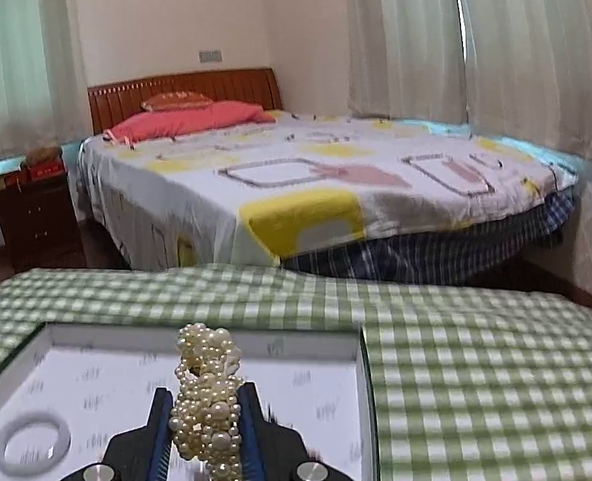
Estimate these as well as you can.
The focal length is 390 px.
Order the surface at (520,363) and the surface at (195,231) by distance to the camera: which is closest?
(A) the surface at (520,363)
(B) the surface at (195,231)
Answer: (A)
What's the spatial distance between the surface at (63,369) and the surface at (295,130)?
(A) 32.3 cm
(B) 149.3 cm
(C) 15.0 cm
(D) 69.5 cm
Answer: (B)
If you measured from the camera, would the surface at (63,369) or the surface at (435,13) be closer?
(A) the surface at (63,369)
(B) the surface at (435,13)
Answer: (A)
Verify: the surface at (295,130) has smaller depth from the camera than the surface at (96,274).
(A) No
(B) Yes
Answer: (A)
